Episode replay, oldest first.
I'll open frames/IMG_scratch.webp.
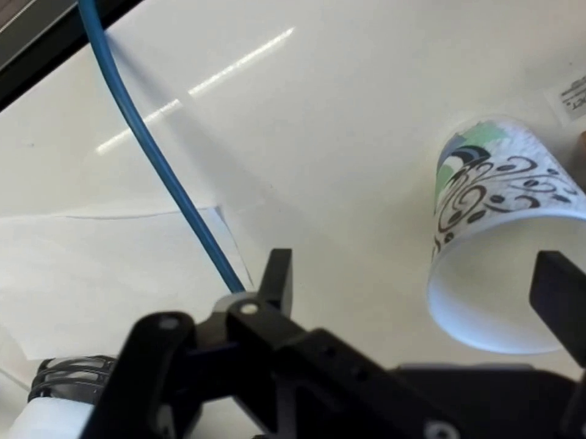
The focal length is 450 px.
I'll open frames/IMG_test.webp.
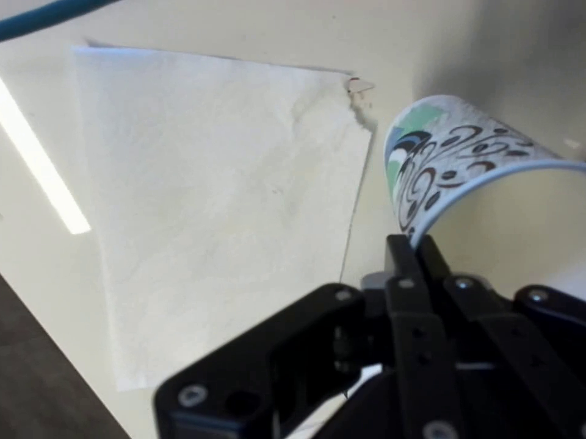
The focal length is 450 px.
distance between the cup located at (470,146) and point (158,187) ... 21.4 centimeters
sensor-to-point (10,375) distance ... 155.2 centimeters
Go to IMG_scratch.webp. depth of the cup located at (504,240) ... 19.2 centimeters
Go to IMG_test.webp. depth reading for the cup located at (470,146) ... 16.5 centimeters
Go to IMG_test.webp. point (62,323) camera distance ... 36.7 centimeters
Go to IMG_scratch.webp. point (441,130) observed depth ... 26.9 centimeters
